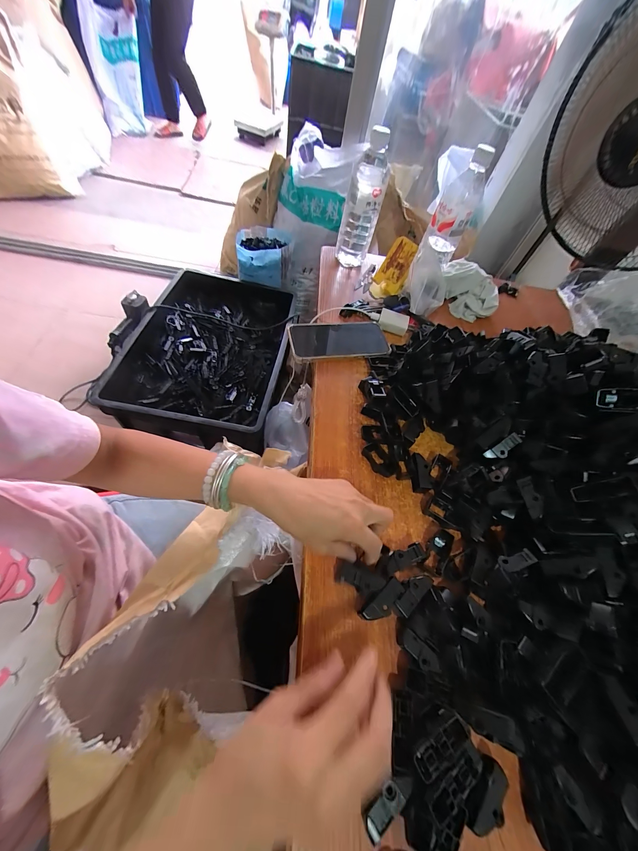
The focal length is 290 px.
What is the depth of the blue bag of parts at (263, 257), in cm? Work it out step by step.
Edges: (269, 227), (269, 287)
Physical size: about 21.8 cm
Size in pixels = 287 - 227 = 60 px
Depth = focal length * physical size / size in pixels = 290 * 21.8 / 60 = 105.4 cm
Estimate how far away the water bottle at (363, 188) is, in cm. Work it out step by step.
Edges: (386, 127), (345, 268)
Physical size: about 28.1 cm
Size in pixels = sqrt((386 - 345)^2 + (268 - 127)^2) = 147 px
Depth = focal length * physical size / size in pixels = 290 * 28.1 / 147 = 55.4 cm
